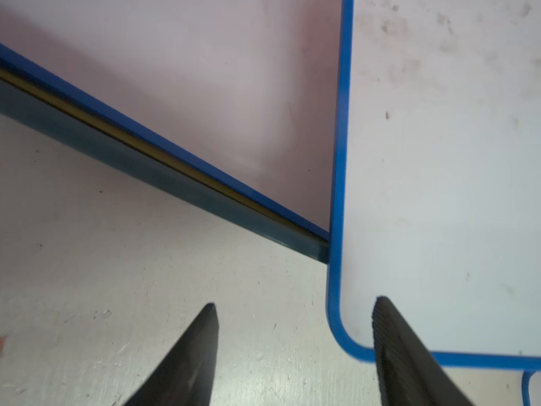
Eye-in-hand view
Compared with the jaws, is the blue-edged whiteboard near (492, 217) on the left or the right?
Right.

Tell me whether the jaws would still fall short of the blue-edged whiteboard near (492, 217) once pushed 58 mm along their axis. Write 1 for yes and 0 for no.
0

